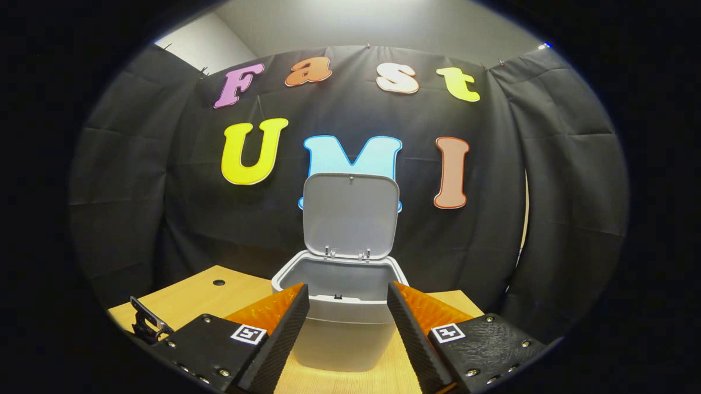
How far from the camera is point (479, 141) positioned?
591mm

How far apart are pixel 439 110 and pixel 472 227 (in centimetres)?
53.7

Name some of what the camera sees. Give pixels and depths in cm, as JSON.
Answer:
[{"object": "bin", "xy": [340, 317], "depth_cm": 19.3}]

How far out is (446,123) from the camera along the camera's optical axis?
0.597m

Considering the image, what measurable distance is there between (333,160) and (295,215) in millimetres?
253

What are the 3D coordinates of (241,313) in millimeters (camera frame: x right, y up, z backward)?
(-67, -80, -79)

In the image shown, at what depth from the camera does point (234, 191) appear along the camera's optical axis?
64.4 centimetres

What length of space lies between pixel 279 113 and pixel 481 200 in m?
0.892

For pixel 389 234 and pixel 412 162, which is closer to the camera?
pixel 389 234

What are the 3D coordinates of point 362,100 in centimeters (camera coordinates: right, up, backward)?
(4.5, 41.6, -62.2)

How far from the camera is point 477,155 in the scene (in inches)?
23.50

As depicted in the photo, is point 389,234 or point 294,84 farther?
point 294,84

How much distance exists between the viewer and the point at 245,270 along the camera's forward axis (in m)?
0.665

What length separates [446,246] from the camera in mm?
626

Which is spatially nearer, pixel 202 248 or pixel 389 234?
pixel 389 234

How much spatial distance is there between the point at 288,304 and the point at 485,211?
76.8 cm

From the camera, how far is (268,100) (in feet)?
2.125

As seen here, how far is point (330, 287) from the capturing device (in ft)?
1.352
